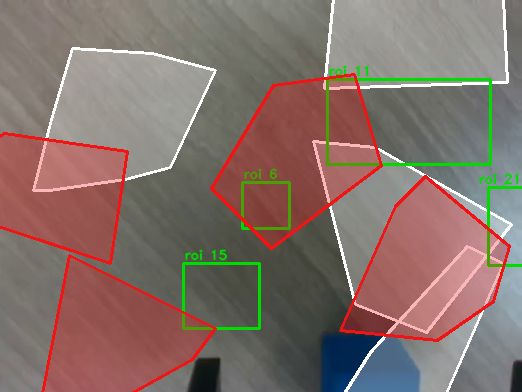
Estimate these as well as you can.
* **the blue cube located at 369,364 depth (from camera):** 15.2 centimeters
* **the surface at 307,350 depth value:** 17.3 centimeters
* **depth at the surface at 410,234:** 16.7 centimeters
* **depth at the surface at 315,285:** 16.9 centimeters
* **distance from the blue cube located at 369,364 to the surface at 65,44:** 13.5 centimeters
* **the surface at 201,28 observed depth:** 15.5 centimeters
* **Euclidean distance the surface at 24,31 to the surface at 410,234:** 13.8 centimeters
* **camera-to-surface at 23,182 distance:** 16.3 centimeters
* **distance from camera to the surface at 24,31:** 15.5 centimeters
